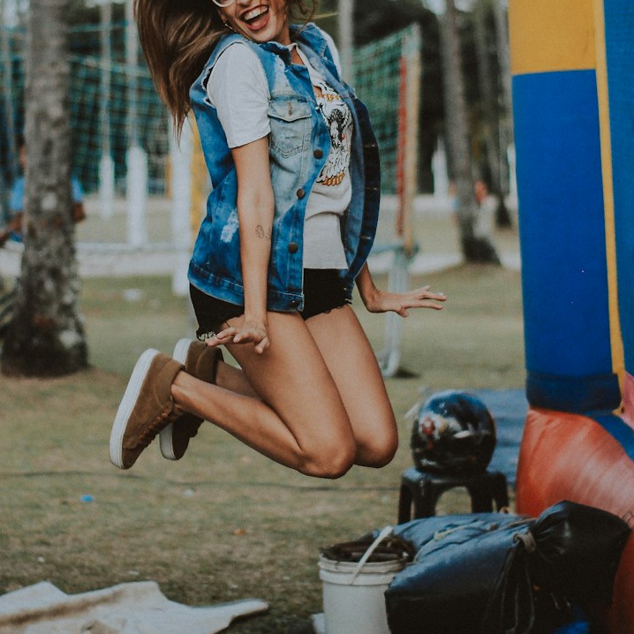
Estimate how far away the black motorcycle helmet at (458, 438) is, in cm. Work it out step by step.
Endpoints: (411, 433), (496, 433)
Physical size ≈ 29.8 cm
Apparent size = 496 − 411 = 85 px
Focal length ≈ 1380 px
Depth = focal length × physical size ÷ apparent size = 1380 × 29.8 ÷ 85 = 483.8 cm
